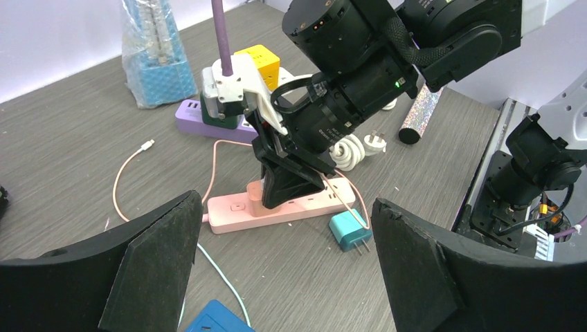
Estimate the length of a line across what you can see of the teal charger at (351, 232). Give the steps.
Actual span ≈ 3.7 cm
Opposite edges: (336, 239), (362, 227)
Span in the image = √((362 − 336)² + (239 − 227)²) = 29 px
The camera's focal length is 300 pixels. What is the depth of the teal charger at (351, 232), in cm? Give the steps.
Depth = focal length × actual span ÷ span in the image = 300 × 3.7 ÷ 29 = 38.3 cm
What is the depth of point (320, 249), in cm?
40.0
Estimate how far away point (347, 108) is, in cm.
26.4
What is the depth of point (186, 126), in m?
0.497
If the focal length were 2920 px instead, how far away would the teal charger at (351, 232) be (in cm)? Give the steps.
Depth = focal length × actual span ÷ span in the image = 2920 × 3.7 ÷ 29 = 372.6 cm
